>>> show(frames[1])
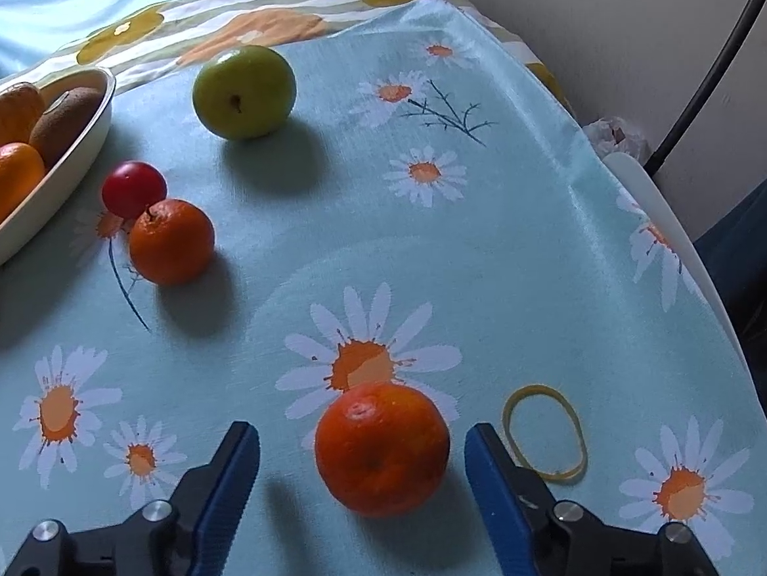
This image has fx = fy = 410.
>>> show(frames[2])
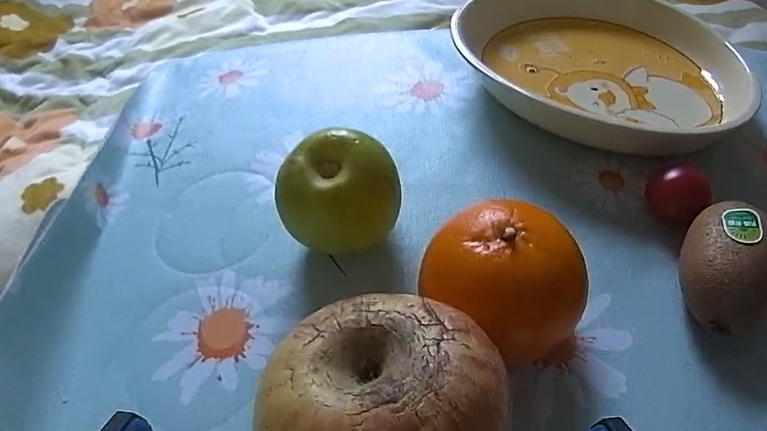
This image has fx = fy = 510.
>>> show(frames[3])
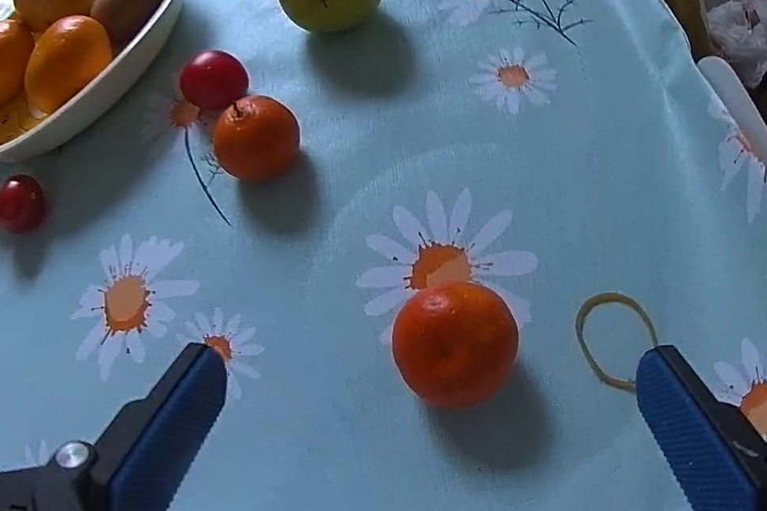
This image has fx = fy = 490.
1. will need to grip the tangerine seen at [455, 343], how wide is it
3.8 centimetres
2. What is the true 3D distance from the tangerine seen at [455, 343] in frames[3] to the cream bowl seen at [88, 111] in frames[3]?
21.4 centimetres
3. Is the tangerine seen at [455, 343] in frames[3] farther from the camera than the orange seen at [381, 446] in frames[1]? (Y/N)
Y
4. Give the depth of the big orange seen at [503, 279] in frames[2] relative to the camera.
15.4 centimetres
